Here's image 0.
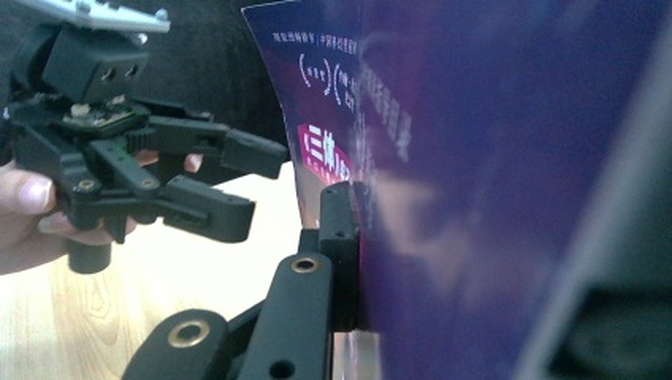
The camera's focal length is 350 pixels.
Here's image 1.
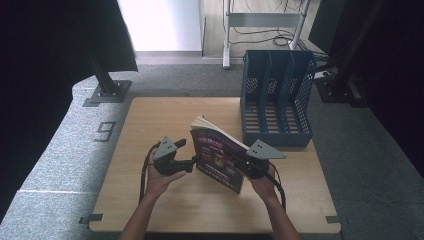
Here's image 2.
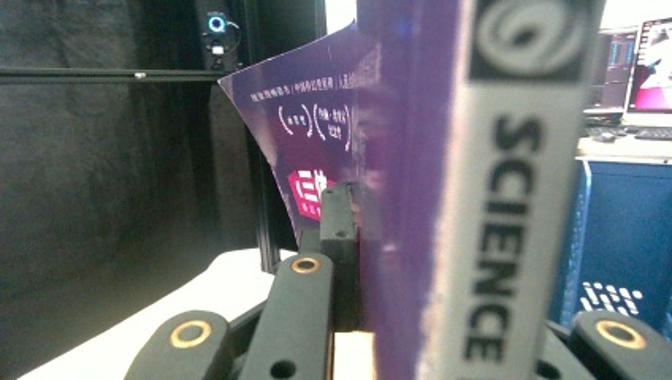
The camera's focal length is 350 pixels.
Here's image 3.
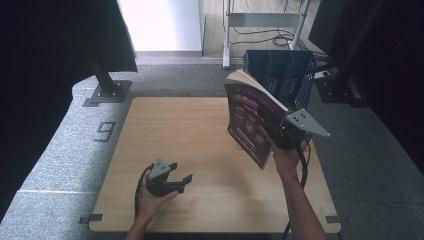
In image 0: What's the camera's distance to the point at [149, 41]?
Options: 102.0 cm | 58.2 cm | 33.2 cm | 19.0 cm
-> 102.0 cm
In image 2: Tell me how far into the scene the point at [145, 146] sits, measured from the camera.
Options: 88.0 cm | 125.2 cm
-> 125.2 cm
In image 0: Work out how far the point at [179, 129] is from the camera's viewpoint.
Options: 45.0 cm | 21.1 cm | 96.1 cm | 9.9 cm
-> 21.1 cm
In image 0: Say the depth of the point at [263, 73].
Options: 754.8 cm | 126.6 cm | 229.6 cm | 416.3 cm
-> 126.6 cm
